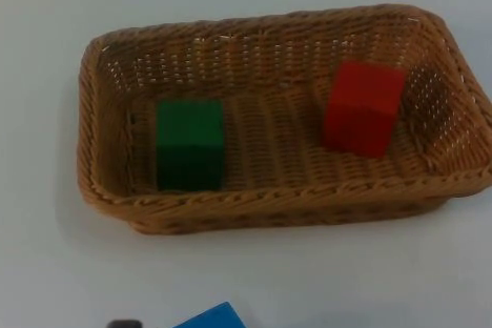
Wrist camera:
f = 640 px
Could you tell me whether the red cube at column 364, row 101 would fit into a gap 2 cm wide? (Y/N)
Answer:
N
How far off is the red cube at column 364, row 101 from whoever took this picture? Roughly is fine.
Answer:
47 cm
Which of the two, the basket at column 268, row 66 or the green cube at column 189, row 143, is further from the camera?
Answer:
the basket
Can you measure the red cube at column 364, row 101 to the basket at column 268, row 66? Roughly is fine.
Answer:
11 cm
